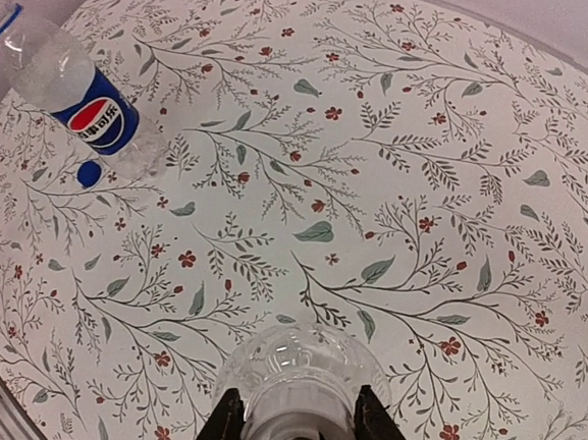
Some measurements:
Question: Please tell me the depth of the spot at pixel (562, 11) as seen from the camera. Measure in inches. Just the number.
Answer: 11.3

Question: Please tell me the depth of the spot at pixel (253, 39) as seen from the camera. Measure in inches. Just the number.
Answer: 15.4

Question: Please tell me the depth of the spot at pixel (38, 438) as seen from the camera. Measure in inches. Just the number.
Answer: 10.6

Question: Please tell me the depth of the spot at pixel (170, 430) as seen from the camera. Measure in inches. Just the number.
Answer: 10.2

Question: Please tell me the depth of the spot at pixel (99, 240) as seen from the camera. Measure in inches. Just the number.
Answer: 13.1

